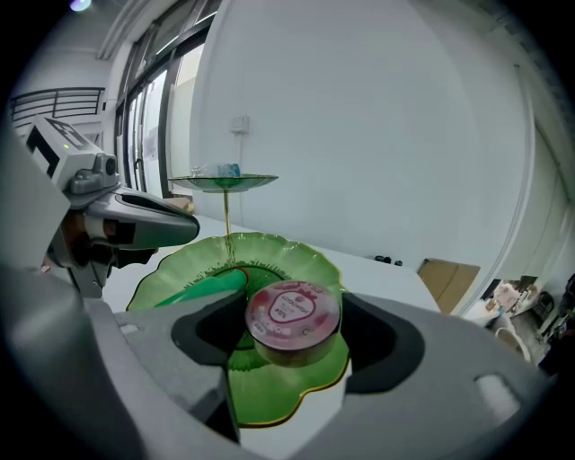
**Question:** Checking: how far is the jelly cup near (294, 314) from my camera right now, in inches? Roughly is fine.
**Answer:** 3 inches.

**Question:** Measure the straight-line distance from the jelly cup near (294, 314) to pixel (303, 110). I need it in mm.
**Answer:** 679 millimeters.

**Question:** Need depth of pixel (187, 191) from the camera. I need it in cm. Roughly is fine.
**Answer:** 125 centimeters.

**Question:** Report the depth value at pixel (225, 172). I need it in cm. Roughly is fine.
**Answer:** 20 centimeters.

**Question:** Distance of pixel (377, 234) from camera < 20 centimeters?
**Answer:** No.

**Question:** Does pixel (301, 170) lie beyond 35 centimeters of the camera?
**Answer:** Yes.

